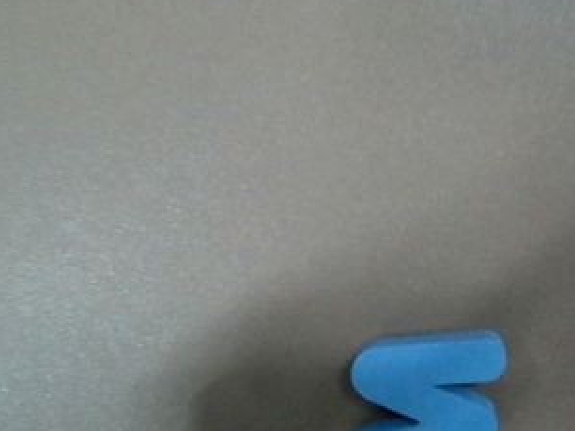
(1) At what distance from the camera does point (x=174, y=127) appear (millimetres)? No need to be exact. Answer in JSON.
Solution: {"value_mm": 160}
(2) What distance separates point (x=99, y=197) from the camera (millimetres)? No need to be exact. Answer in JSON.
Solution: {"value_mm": 164}
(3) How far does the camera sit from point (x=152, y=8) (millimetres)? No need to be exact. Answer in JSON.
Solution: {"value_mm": 158}
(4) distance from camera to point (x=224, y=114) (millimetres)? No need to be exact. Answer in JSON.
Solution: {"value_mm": 158}
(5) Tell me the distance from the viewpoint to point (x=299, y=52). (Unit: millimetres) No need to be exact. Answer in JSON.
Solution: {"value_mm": 154}
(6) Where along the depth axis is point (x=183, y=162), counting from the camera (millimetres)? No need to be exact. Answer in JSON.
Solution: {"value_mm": 160}
